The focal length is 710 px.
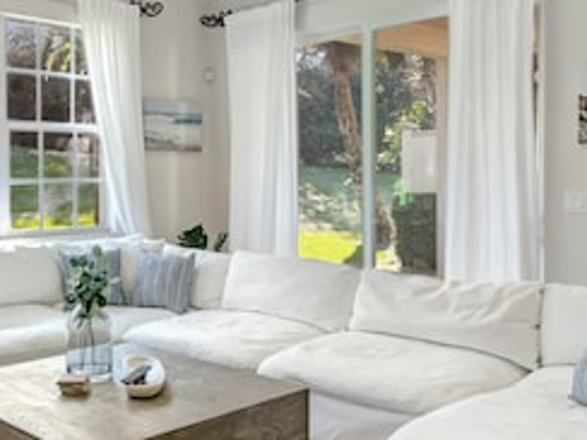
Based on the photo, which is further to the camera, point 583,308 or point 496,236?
point 496,236

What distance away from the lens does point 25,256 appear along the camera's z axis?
4.00m

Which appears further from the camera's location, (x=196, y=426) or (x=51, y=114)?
(x=51, y=114)

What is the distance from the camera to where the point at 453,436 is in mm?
2260

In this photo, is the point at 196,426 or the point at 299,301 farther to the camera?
the point at 299,301

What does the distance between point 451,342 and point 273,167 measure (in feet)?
6.66

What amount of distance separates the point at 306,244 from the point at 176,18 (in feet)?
6.35

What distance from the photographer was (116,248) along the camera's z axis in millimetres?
4356

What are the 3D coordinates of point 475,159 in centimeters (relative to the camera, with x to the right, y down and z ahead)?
(93, -33, 408)

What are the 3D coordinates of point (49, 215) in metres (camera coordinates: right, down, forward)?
(-1.64, -0.03, 4.53)

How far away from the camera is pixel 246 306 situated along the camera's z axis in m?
4.04

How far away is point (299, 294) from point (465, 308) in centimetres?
90

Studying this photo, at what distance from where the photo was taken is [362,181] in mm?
4753

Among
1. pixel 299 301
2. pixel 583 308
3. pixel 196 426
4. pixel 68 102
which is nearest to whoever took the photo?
pixel 196 426

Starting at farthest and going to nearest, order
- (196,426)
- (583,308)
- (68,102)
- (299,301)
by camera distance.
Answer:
1. (68,102)
2. (299,301)
3. (583,308)
4. (196,426)

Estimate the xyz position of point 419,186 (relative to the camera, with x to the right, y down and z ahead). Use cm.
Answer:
(72, -21, 453)

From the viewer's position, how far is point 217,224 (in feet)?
18.2

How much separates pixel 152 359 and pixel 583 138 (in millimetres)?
2386

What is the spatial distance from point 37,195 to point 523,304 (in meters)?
2.91

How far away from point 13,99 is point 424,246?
2.72 meters

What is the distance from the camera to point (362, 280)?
3743 mm

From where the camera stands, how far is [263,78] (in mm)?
4984

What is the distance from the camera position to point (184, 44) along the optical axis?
527 cm
